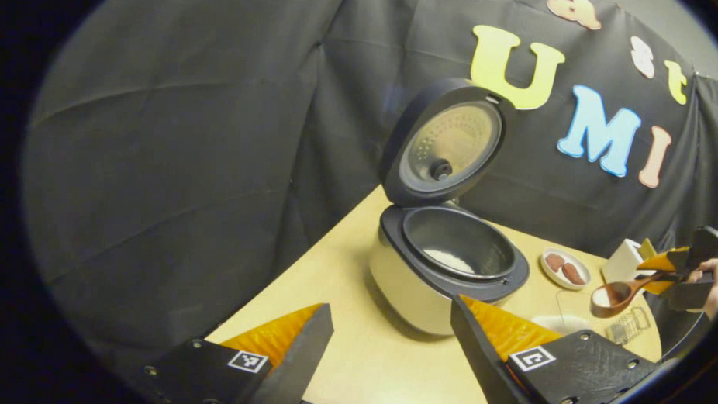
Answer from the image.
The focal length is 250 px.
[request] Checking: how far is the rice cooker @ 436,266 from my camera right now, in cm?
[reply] about 32.3 centimeters
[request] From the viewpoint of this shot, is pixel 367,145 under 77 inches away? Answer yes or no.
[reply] yes
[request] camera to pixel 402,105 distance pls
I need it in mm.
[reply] about 808 millimeters
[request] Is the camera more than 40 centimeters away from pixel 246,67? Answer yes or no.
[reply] yes
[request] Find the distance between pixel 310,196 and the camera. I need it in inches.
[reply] about 42.0 inches
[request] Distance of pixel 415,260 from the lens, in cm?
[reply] about 34.6 centimeters
